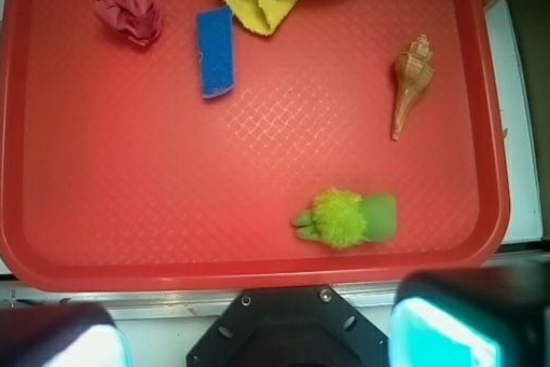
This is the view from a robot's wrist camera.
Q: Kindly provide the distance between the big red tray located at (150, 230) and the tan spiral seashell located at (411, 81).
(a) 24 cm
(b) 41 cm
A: a
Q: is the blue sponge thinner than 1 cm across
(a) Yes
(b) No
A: b
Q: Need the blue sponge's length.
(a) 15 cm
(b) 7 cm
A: b
